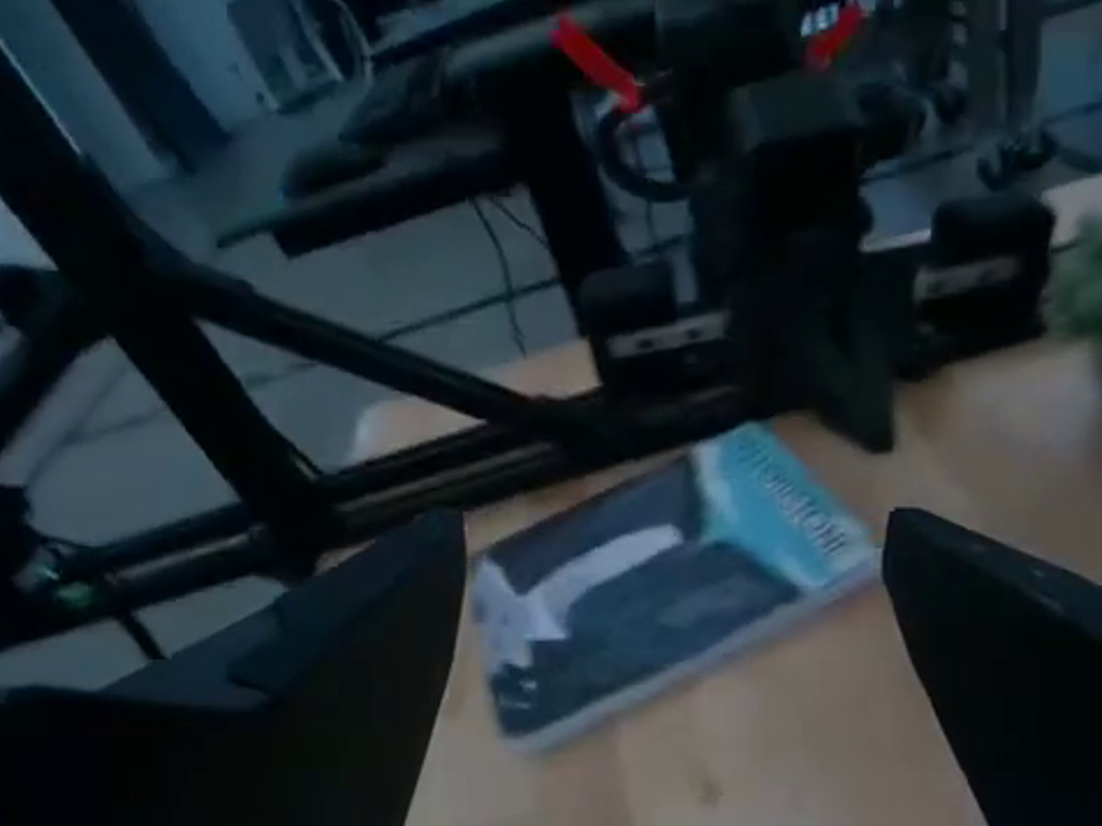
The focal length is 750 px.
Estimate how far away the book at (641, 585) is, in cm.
42.2
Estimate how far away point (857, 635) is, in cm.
37.4
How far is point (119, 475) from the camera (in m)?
2.414
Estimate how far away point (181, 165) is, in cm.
484.1
